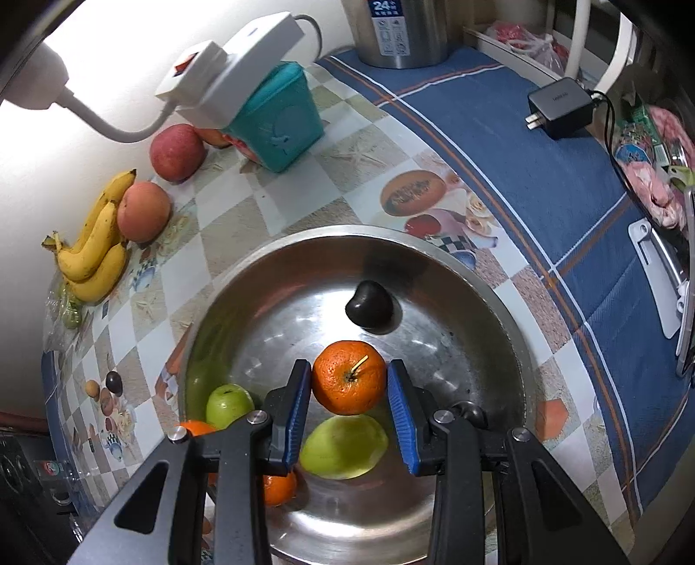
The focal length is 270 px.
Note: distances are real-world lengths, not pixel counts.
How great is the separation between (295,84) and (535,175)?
21.2 centimetres

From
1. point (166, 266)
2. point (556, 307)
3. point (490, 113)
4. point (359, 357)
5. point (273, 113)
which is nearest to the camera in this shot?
point (359, 357)

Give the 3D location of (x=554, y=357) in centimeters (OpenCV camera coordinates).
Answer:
(14.0, 3.9, 13.6)

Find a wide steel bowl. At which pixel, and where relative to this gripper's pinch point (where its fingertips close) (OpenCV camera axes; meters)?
(487,296), offset (0.075, -0.038, 0.000)

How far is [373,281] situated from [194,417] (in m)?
0.165

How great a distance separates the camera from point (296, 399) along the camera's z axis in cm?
8.9

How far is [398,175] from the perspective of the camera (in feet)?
0.639

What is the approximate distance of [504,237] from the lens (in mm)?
163

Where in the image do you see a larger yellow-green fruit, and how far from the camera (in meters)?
[343,448], 0.126 meters

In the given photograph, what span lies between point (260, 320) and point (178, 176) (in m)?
0.228

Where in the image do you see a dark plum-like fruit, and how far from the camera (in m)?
(369,304), 0.156 m

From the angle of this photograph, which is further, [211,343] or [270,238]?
[270,238]

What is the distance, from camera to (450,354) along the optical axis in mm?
156

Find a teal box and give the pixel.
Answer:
(274, 126)

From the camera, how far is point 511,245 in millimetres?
160

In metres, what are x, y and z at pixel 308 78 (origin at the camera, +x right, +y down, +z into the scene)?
(-0.051, -0.300, 0.267)

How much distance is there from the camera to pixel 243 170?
24.2cm

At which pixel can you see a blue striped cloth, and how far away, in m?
(543, 174), 0.165 m

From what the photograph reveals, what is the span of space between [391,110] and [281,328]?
0.231 meters

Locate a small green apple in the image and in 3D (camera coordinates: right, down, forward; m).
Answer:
[228,404], at (-0.078, 0.070, 0.154)

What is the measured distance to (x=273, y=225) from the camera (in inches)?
8.34

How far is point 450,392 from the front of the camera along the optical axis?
5.96 inches
